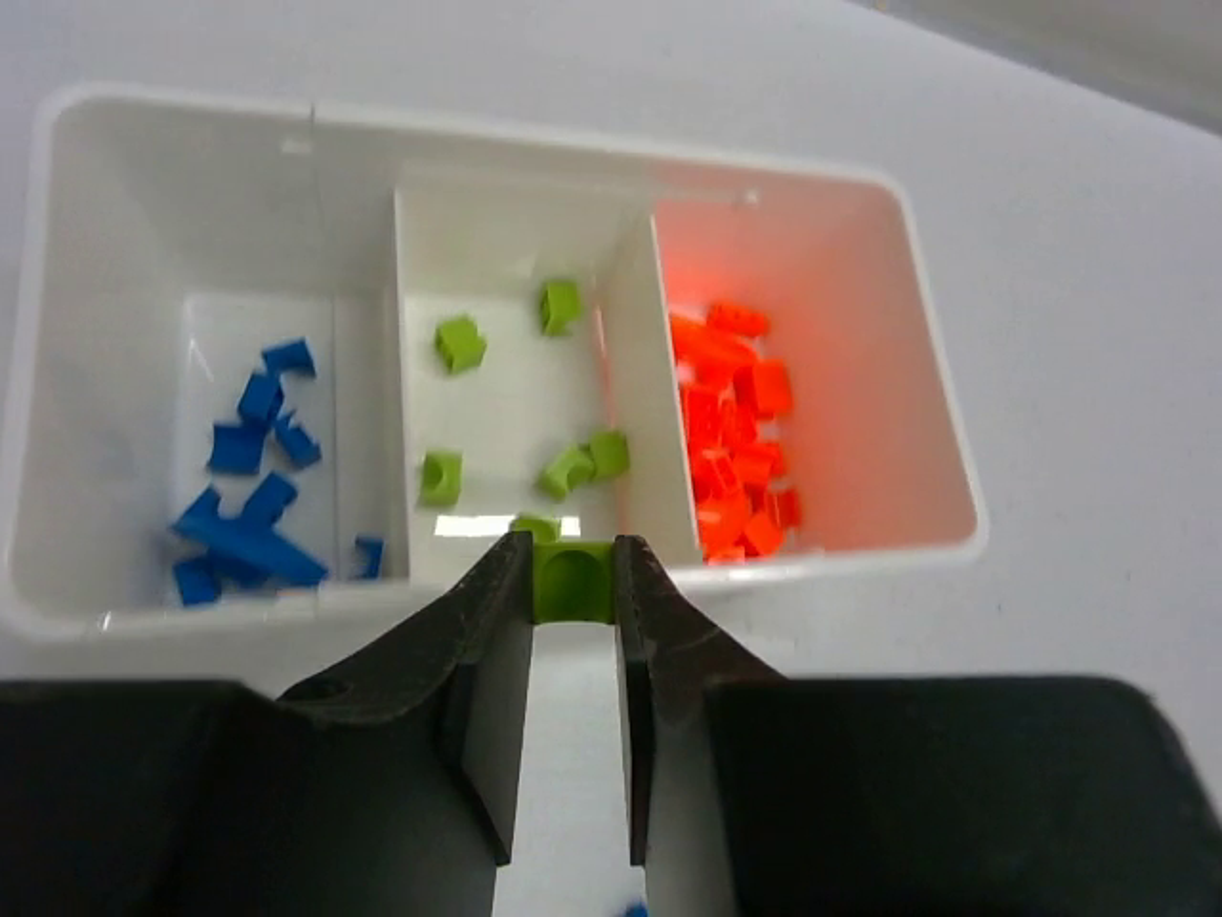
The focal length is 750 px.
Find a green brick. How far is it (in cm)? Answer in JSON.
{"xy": [575, 583], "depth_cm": 14.1}
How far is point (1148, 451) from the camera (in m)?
0.406
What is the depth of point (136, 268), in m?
0.231
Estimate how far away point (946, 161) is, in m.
0.421
